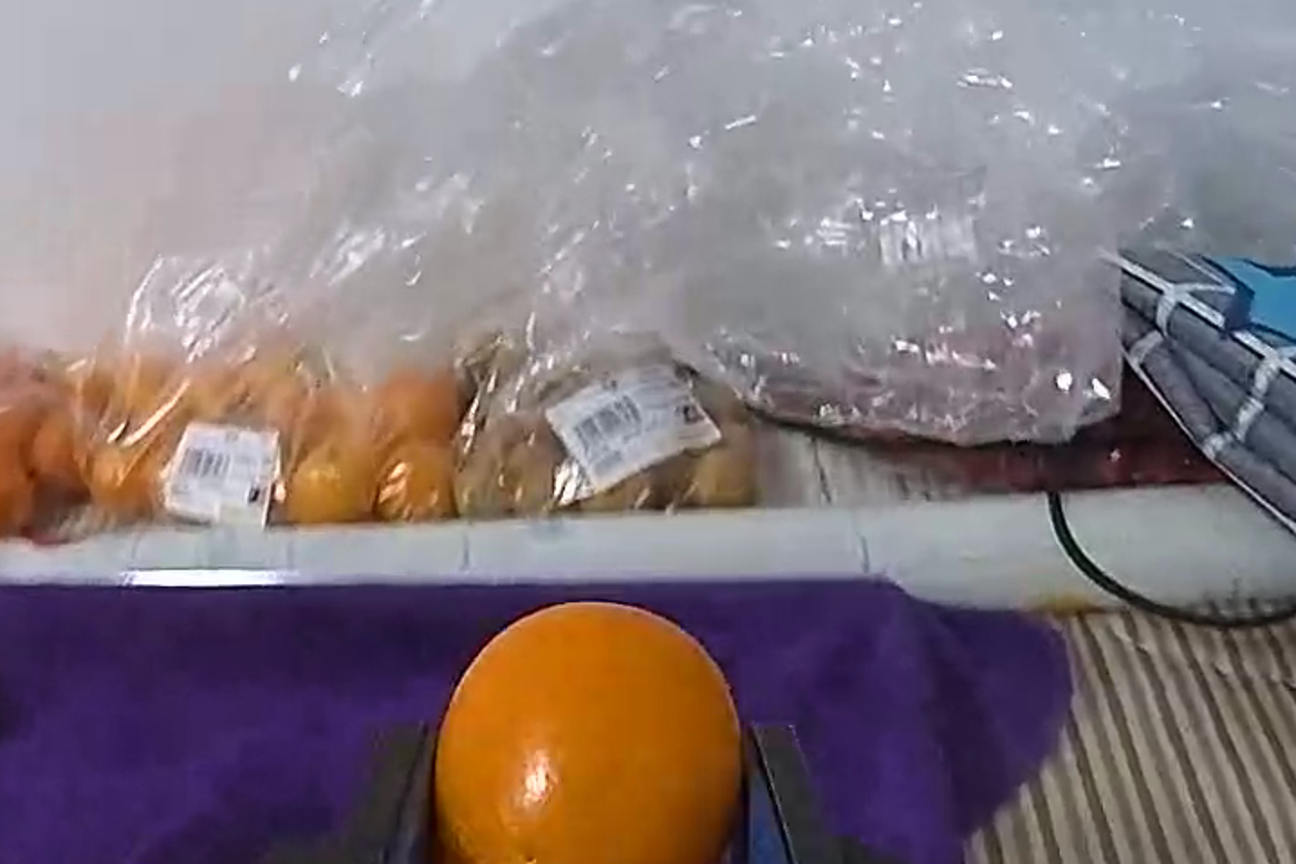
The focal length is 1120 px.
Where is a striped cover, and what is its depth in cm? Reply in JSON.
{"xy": [1262, 812], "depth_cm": 26.0}
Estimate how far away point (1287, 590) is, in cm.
30.4
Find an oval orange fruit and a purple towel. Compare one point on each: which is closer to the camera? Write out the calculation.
Oval orange fruit: at (589, 747), depth ≈ 10.2 cm
Purple towel: at (38, 789), depth ≈ 32.2 cm
Comparison: 10.2 < 32.2
Answer: oval orange fruit
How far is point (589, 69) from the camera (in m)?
0.42
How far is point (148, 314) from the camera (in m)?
0.45
